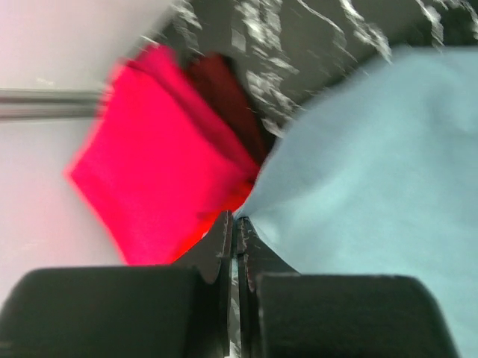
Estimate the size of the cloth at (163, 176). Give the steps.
True size ≈ 16.8 cm
Endpoints: (108, 103), (201, 225)
Apparent size = √((201 − 108)² + (225 − 103)²) = 153 px
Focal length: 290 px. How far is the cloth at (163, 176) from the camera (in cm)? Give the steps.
Depth = focal length × true size ÷ apparent size = 290 × 16.8 ÷ 153 = 31.8 cm
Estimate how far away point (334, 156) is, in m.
0.29
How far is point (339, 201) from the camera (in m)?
0.31
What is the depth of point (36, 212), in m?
0.35
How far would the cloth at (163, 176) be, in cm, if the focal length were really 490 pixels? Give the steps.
Depth = focal length × true size ÷ apparent size = 490 × 16.8 ÷ 153 = 53.8 cm
